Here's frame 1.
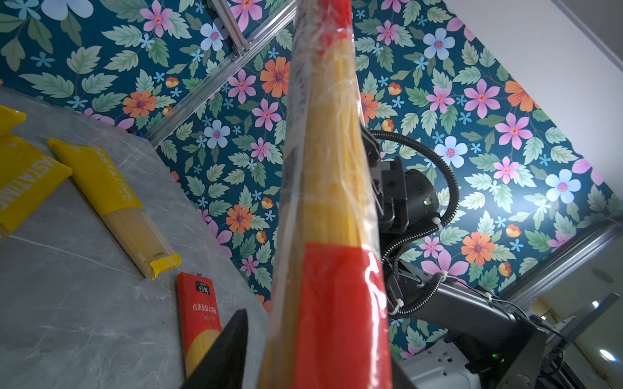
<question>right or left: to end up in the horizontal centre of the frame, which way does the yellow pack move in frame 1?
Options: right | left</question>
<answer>right</answer>
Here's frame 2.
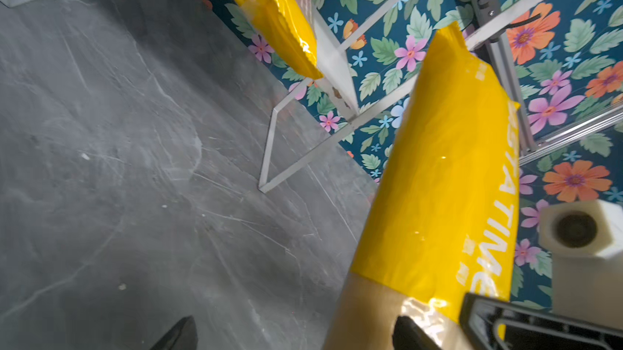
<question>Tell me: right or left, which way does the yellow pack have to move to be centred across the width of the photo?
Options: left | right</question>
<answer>left</answer>
